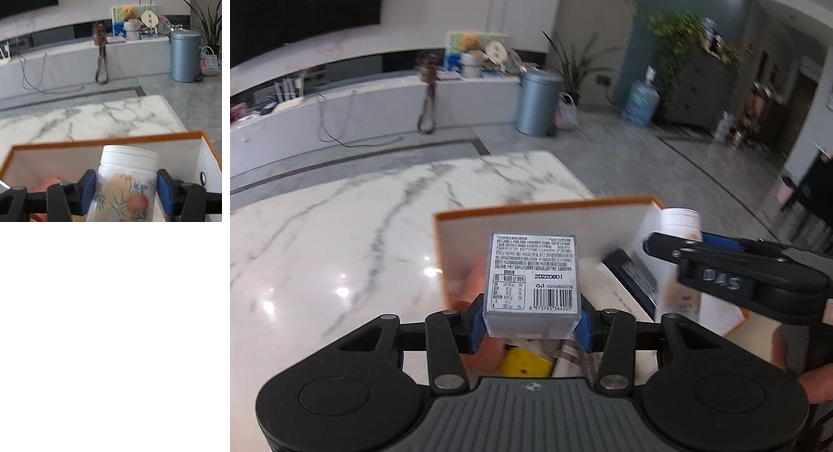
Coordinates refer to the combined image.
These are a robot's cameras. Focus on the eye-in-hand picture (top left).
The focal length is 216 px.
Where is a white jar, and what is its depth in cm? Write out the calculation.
Location: (127, 186)
Edges: (96, 185), (155, 192)
Size in the image = √((155 - 96)² + (192 - 185)²) = 59 px
True size ≈ 3.6 cm
Depth = focal length × true size / size in the image = 216 × 3.6 / 59 = 13.2 cm
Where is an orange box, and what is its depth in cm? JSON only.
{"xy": [213, 160], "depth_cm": 26.2}
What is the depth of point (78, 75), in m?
1.73
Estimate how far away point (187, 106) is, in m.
1.37
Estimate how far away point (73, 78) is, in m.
1.73
